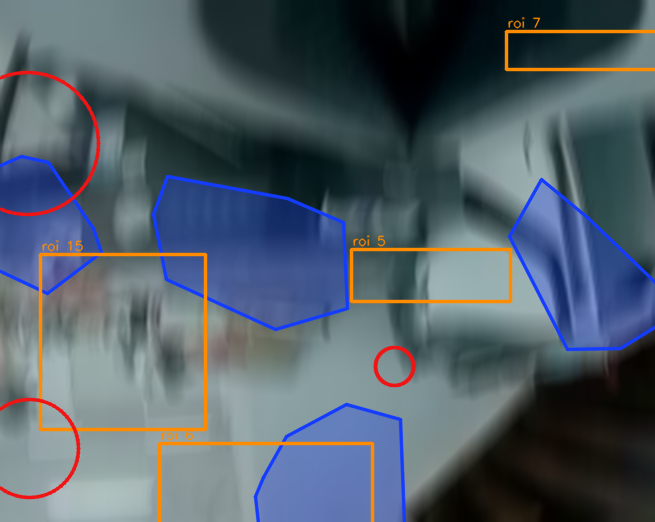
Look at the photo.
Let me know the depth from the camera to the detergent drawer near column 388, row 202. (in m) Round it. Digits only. 0.5
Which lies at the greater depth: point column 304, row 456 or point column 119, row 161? point column 304, row 456
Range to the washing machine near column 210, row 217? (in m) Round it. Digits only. 0.6
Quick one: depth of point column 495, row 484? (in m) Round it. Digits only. 1.5
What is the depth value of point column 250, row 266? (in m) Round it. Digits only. 0.7
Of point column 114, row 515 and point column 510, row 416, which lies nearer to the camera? point column 510, row 416
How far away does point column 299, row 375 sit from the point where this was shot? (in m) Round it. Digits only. 1.9
